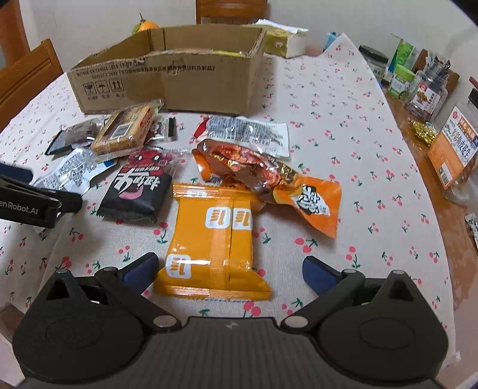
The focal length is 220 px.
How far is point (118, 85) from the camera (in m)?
0.222
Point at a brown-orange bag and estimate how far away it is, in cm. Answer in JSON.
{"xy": [263, 176], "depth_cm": 16.8}
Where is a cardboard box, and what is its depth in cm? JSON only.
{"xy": [167, 81], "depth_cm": 21.6}
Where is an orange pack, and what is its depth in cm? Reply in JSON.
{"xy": [212, 239], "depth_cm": 13.2}
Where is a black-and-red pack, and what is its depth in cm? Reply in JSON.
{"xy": [137, 185], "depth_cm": 16.7}
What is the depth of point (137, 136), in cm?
18.8
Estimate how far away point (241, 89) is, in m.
0.216
